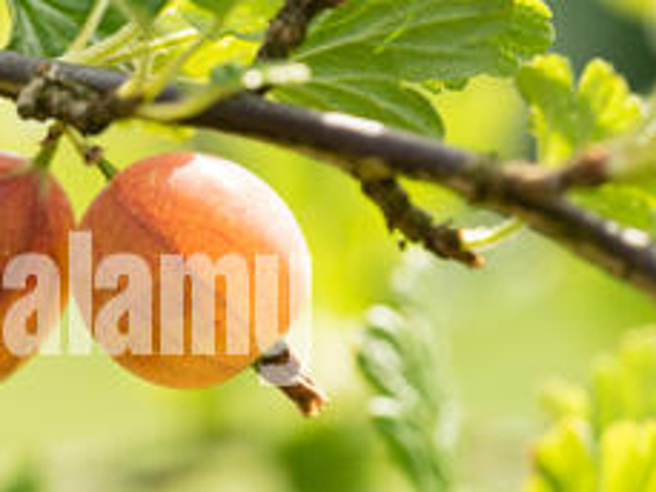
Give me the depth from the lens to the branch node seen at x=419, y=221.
About 0.173 meters from the camera.
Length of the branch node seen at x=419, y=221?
0.010 meters.
